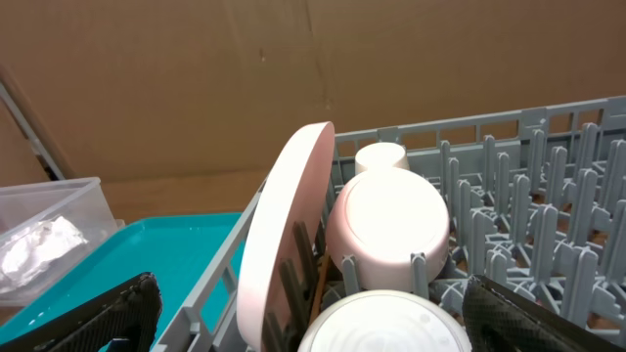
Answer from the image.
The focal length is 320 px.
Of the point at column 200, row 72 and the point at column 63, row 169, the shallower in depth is the point at column 200, row 72.
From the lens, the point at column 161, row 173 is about 789 mm away.
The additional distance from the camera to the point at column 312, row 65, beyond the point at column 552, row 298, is 312 mm.
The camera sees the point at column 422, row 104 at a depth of 559 mm.
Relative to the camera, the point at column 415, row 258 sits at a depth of 234 mm.
